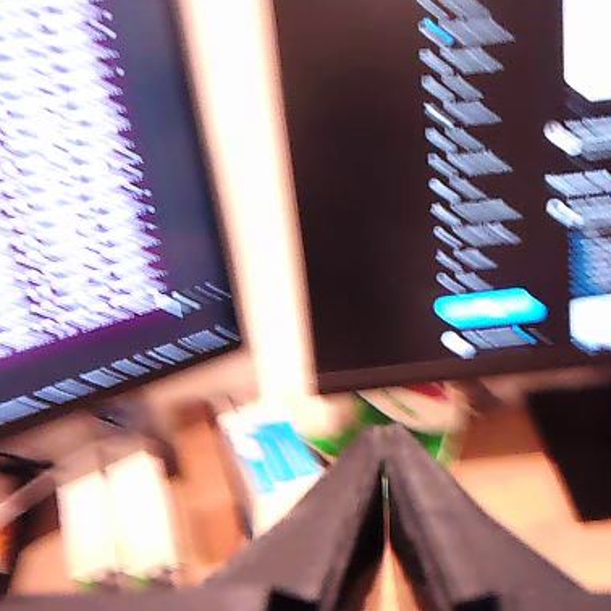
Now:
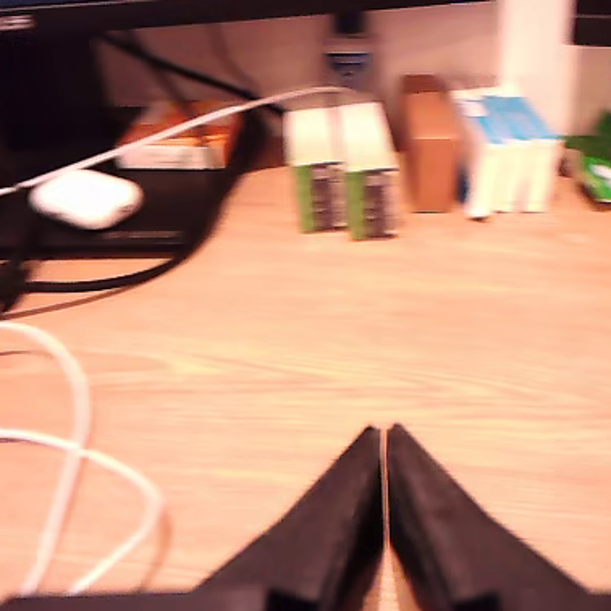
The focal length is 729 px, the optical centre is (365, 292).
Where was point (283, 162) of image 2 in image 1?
[61, 526]
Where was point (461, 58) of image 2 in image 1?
[219, 384]
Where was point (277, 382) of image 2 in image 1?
out of view
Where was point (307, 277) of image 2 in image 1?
out of view
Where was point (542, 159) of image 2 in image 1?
hidden
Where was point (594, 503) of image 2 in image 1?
out of view
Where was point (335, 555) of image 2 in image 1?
on the gripper
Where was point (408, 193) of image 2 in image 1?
[195, 543]
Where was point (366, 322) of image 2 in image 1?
out of view
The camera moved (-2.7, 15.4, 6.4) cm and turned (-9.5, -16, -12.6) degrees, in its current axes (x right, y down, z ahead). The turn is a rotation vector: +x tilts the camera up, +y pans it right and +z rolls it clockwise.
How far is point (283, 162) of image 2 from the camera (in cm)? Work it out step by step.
In image 1: (61, 526)
Lens distortion: small
Without the rotation = (61, 526) rotated by (9.5, 16, 12.6) degrees = (259, 343)
Parallax in y = 343 - 162 = 181 px
Pixels from centre = 343 - 292 = 51 px
Depth = (focal length * move down - pixels from centre * move ahead) / parallax = (729 * 15.4 - 51 * 6.4) / 181 = (11226.6 - 326.4) / 181 = 10900.2 / 181 = 60.2 cm
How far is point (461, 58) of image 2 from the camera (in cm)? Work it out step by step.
In image 1: (219, 384)
Lens distortion: small
Without the rotation = (219, 384) rotated by (9.5, 16, 12.6) degrees = (421, 251)
Parallax in y = 251 - 58 = 193 px
Pixels from centre = 251 - 292 = -41 px
Depth = (focal length * move down - pixels from centre * move ahead) / parallax = (729 * 15.4 - (-41) * 6.4) / 193 = (11226.6 - (-262.4)) / 193 = 11489 / 193 = 59.5 cm
